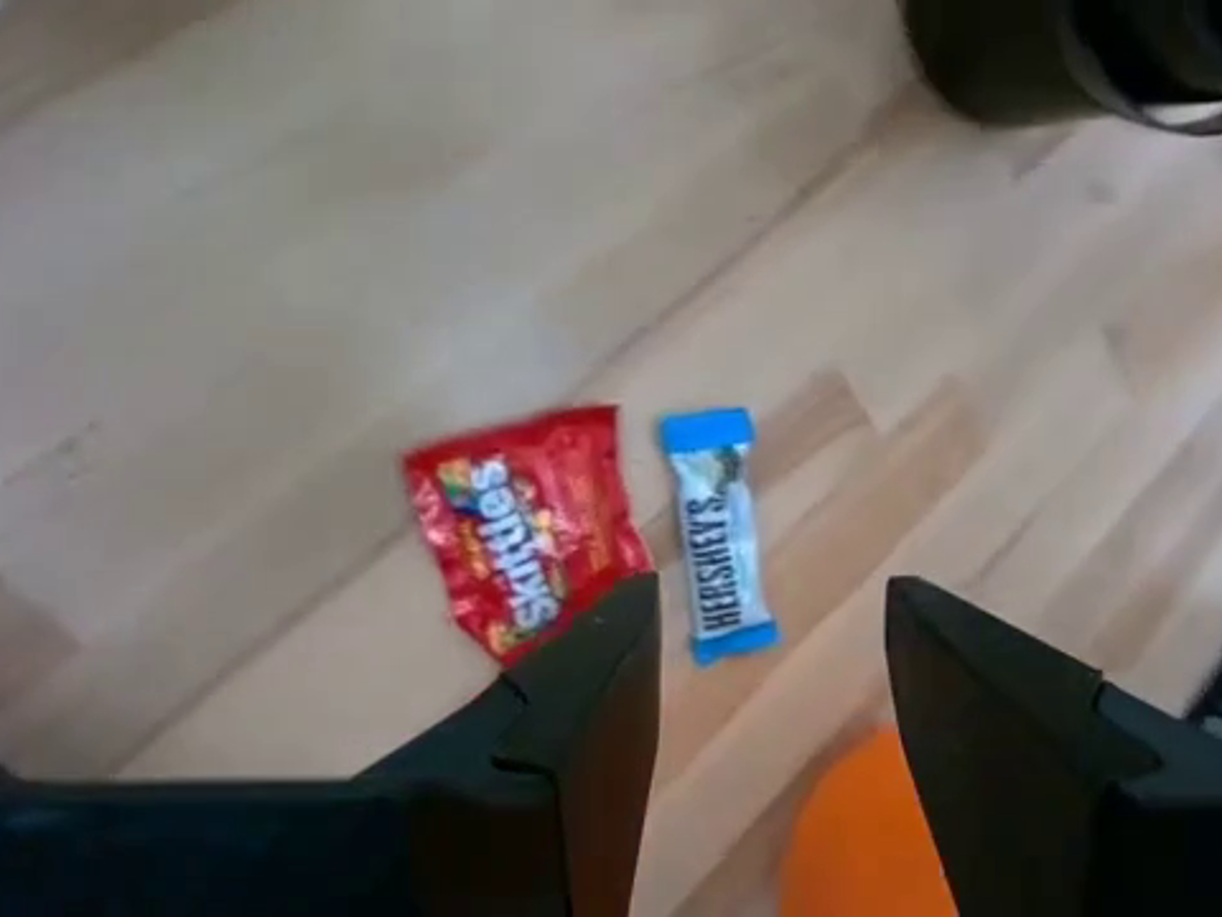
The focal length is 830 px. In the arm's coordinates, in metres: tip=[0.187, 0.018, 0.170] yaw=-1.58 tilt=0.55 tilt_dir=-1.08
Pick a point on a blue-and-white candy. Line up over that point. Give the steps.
Blue-and-white candy: at (719, 566)
Where the gripper would land: (475, 482)
Gap right in the picture ~ 0.087 m
Gap up in the picture ~ -0.035 m
Picture right, in the arm's axes = (cos(yaw), sin(yaw)) = (cos(-1.58), sin(-1.58)) = (-0.009, -1.000)
Picture up, in the arm's axes = (-sin(yaw), cos(yaw)) = (1.000, -0.009)
Move = gap right * picture right + gap up * picture up = 0.087 * (-0.009, -1.000) + (-0.035) * (1.000, -0.009) = (-0.036, -0.087) m
Target = tip + move = (0.187, 0.018) + (-0.036, -0.087) = (0.151, -0.069) m
Distance to move = sqrt((-0.036)**2 + (-0.087)**2) = 0.094 m
Lined up before the move (within 0.02 m)? 0.094 >= 0.02, so no
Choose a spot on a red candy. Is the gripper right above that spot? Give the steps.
Red candy: at (523, 526)
Where the gripper would land: (475, 482)
Gap right in the picture ~ 0.014 m
Gap up in the picture ~ -0.015 m
Picture right, in the arm's axes = (cos(yaw), sin(yaw)) = (cos(-1.58), sin(-1.58)) = (-0.009, -1.000)
Picture up, in the arm's axes = (-sin(yaw), cos(yaw)) = (1.000, -0.009)
Move = gap right * picture right + gap up * picture up = 0.014 * (-0.009, -1.000) + (-0.015) * (1.000, -0.009) = (-0.015, -0.014) m
Target = tip + move = (0.187, 0.018) + (-0.015, -0.014) = (0.172, 0.004) m
Distance to move = sqrt((-0.015)**2 + (-0.014)**2) = 0.021 m
Lined up (within 0.02 m)? 0.021 >= 0.02, so no
